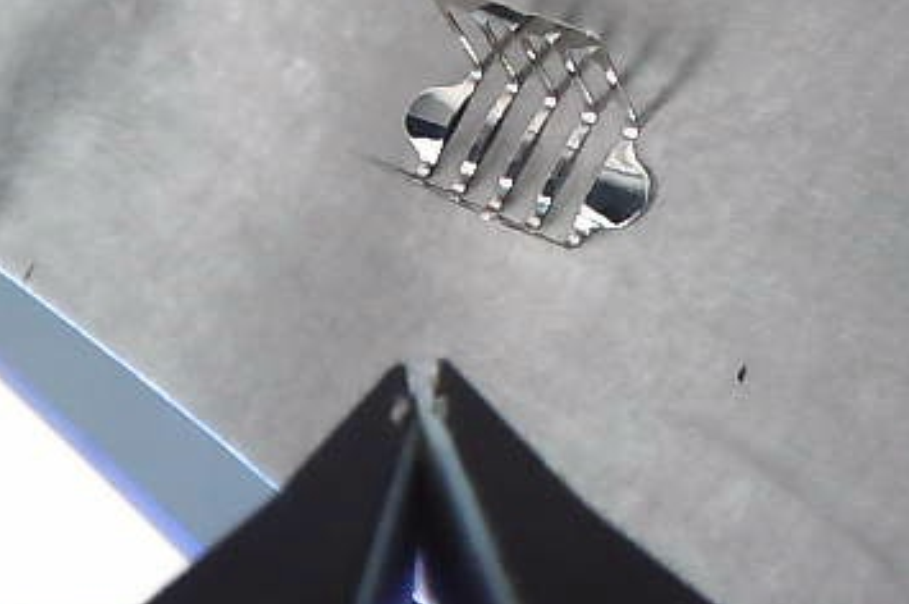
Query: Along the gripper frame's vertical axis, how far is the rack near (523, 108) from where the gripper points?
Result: 7 centimetres down.
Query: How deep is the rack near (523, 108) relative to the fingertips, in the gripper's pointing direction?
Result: 34 centimetres.
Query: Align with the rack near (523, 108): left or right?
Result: Right.
